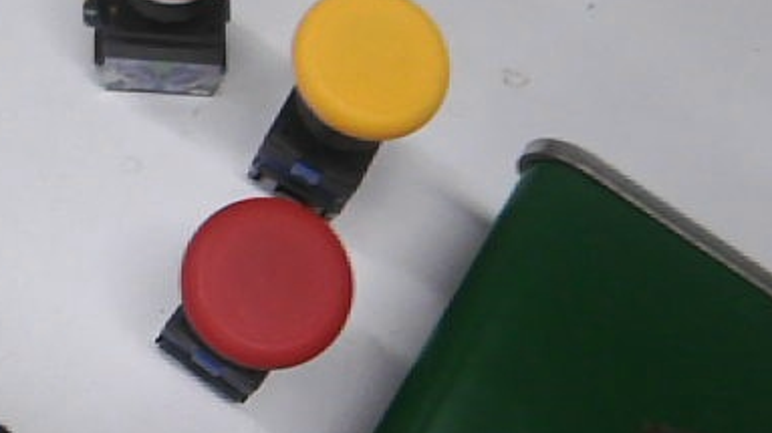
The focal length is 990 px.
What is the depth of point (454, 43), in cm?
32.0
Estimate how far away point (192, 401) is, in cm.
28.0
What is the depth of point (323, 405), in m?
0.29
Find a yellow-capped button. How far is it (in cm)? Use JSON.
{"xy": [371, 57], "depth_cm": 23.0}
